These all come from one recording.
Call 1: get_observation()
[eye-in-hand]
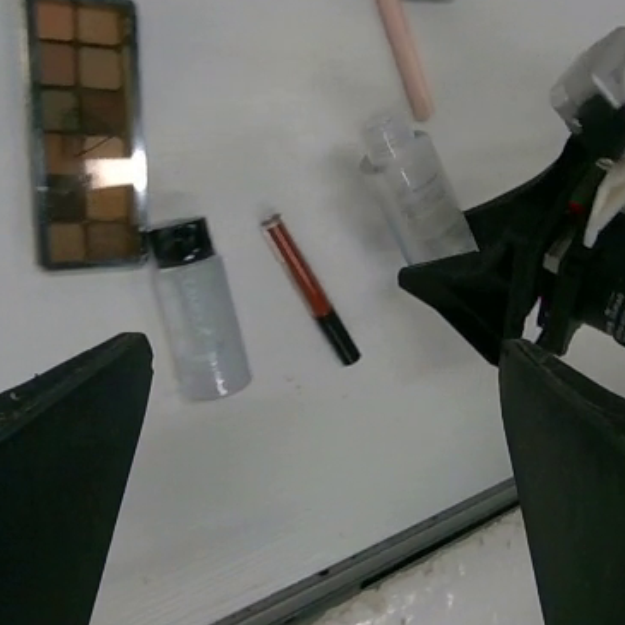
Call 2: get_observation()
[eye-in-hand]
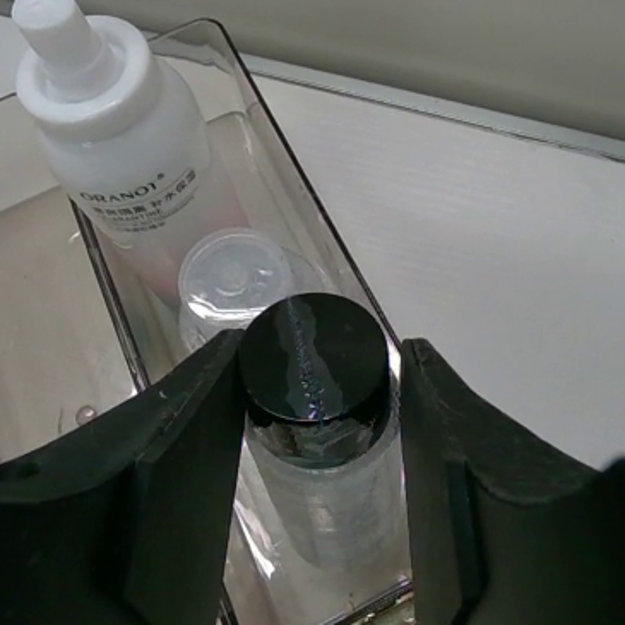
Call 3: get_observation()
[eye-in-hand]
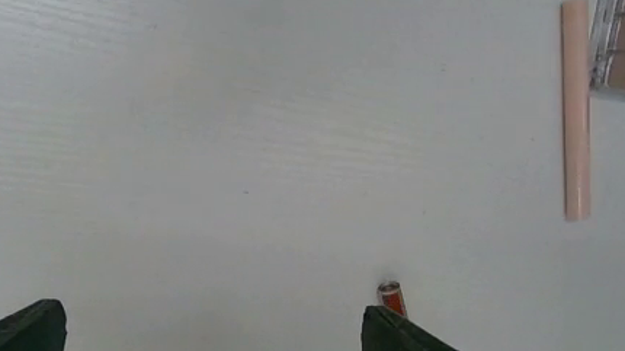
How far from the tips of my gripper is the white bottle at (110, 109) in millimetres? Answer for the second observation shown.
Straight-line range from the fingertips to the white bottle at (110, 109): 74 mm.
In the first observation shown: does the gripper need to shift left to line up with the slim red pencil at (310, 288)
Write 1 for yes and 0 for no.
1
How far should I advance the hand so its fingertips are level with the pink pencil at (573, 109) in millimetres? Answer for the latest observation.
The remaining forward travel before the fingers are even with the pink pencil at (573, 109) is 194 mm.
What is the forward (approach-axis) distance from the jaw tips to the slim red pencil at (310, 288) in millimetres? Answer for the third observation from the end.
The remaining forward travel before the fingers are even with the slim red pencil at (310, 288) is 158 mm.
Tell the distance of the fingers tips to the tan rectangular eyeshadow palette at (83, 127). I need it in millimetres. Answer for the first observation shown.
The gap from the gripper tips to the tan rectangular eyeshadow palette at (83, 127) is around 222 mm.
